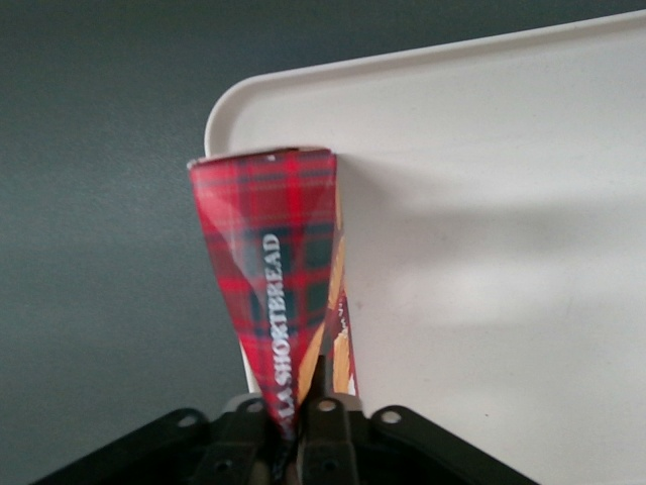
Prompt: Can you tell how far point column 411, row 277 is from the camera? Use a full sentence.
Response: In this image, the depth of point column 411, row 277 is roughly 21.6 centimetres.

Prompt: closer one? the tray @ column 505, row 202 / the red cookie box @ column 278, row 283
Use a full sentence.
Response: The tray @ column 505, row 202 and the red cookie box @ column 278, row 283 differ in depth, and the closer of them is the red cookie box.

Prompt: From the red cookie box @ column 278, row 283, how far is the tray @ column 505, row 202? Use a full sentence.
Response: Between the red cookie box @ column 278, row 283 and the tray @ column 505, row 202, the distance is 15.4 centimetres.

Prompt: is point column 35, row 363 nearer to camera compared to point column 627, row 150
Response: No

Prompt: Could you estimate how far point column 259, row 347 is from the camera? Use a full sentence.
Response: Point column 259, row 347 lies at roughly 10.8 centimetres from the camera.

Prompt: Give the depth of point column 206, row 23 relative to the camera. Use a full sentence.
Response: The camera is separated from point column 206, row 23 by 20.5 centimetres.

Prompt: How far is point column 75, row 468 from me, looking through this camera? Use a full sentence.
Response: Seen from the camera, point column 75, row 468 lies at a depth of 9.1 centimetres.

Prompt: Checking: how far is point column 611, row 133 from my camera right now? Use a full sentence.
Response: Measured from the camera, point column 611, row 133 is 20.0 centimetres away.

